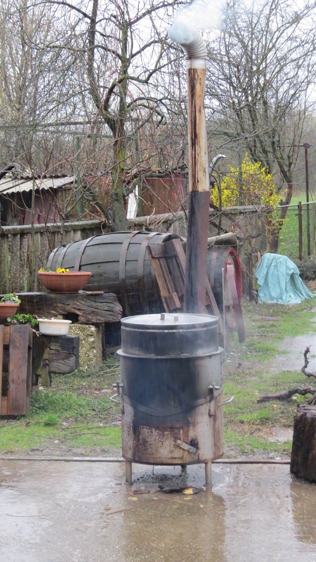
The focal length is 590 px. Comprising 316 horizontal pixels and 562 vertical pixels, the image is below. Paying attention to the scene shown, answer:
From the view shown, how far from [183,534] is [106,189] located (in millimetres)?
7818

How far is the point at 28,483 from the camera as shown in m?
4.04

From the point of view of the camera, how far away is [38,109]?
10992 mm

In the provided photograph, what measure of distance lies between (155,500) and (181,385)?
2.43ft

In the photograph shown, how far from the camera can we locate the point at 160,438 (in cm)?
380

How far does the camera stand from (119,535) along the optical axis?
3.23 m

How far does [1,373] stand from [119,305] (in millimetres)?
2365

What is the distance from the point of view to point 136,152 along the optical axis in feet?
29.8

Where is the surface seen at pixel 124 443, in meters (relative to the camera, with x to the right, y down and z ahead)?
(-0.23, 1.10, 3.97)

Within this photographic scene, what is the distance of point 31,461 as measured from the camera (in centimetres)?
449

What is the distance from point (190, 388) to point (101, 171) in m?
6.47

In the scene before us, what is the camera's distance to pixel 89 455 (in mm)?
4629

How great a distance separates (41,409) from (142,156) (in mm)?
5603

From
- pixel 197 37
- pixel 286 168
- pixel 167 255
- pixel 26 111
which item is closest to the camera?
pixel 197 37

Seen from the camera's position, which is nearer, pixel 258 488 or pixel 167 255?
pixel 258 488

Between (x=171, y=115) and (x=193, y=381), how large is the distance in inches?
250

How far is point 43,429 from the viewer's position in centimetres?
526

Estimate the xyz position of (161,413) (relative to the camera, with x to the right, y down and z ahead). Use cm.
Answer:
(2, 85, 379)

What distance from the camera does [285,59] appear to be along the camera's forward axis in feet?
52.9

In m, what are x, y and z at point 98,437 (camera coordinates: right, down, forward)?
(-0.51, 1.34, 5.04)

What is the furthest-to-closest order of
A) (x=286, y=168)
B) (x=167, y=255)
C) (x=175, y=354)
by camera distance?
(x=286, y=168) > (x=167, y=255) > (x=175, y=354)

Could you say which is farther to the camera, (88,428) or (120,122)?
(120,122)

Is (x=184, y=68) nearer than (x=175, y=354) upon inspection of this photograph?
No
